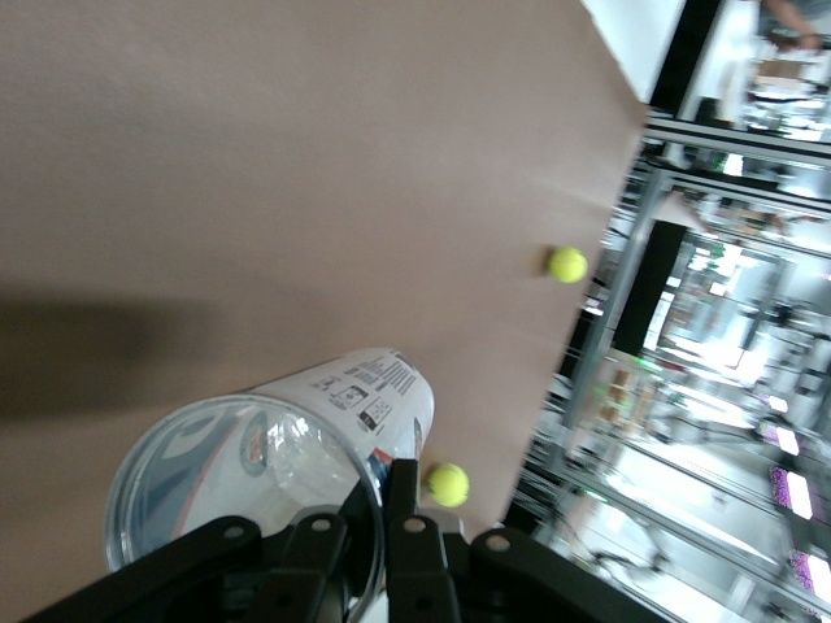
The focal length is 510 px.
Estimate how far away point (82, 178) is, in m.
0.265
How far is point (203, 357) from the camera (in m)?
0.372
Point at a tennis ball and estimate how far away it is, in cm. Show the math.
Position in the image: (448, 483)
Edges: (427, 485), (469, 485)
Size in pixels = 469 − 427 = 42 px
Actual size ≈ 6.9 cm
Depth = focal length × actual size / size in pixels = 510 × 6.9 / 42 = 83.8 cm
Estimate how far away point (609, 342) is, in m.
1.938
